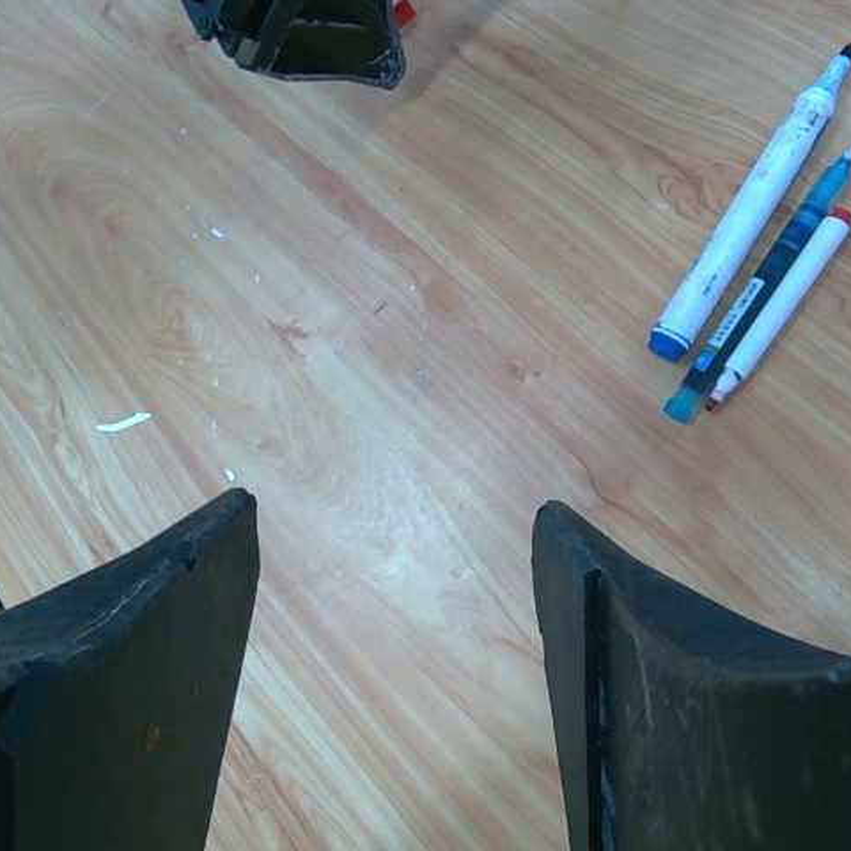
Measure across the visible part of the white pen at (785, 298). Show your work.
Real span ≈ 8.8 cm
Edges: (709, 408), (847, 210)
Apparent span = sqrt((847 - 709)^2 + (408 - 210)^2) = 241 px
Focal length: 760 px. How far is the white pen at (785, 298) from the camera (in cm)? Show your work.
Distance = focal length * real span / apparent span = 760 * 8.8 / 241 = 27.8 cm
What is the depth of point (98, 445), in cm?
38.3
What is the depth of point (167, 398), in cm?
37.4
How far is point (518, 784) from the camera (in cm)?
28.0
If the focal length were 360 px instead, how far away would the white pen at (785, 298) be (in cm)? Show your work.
Distance = focal length * real span / apparent span = 360 * 8.8 / 241 = 13.1 cm
